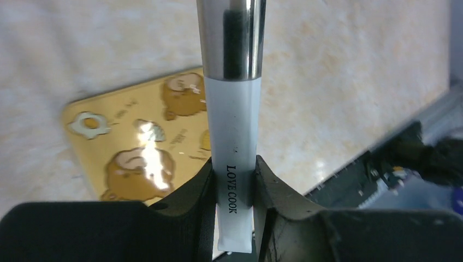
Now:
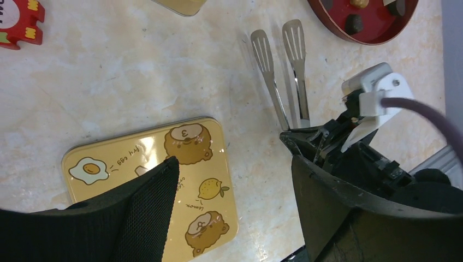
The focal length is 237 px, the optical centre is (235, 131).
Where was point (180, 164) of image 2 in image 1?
[180, 115]
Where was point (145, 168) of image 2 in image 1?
[145, 121]
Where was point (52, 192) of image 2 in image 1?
[55, 149]
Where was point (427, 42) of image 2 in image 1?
out of view
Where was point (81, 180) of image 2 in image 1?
[81, 135]
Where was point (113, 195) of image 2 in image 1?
on the gripper
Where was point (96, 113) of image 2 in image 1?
[88, 67]
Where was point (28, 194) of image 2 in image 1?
[31, 151]
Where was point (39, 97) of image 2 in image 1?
[25, 51]
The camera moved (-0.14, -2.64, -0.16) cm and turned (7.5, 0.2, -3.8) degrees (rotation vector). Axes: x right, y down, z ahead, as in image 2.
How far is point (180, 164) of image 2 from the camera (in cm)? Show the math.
Match in image 1: (180, 115)
Lens distortion: small
With the camera's turn undone = (180, 115) rotated by (-7.5, -0.2, 3.8) degrees = (179, 142)
Shift in y = 142 - 164 = -22 px
Pixels from centre = 142 - 131 = 11 px
Depth = (focal length * move down - pixels from centre * move ahead) / shift = (237 * (-2.64) - 11 * (-0.16)) / (-22) = (-625.68 - (-1.76)) / (-22) = -623.92 / (-22) = 28.4 cm
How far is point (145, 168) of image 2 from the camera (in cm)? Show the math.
Match in image 1: (145, 121)
Lens distortion: small
With the camera's turn undone = (145, 121) rotated by (-7.5, -0.2, 3.8) degrees = (144, 146)
Shift in y = 146 - 168 = -22 px
Pixels from centre = 146 - 131 = 15 px
Depth = (focal length * move down - pixels from centre * move ahead) / shift = (237 * (-2.64) - 15 * (-0.16)) / (-22) = (-625.68 - (-2.4)) / (-22) = -623.28 / (-22) = 28.3 cm
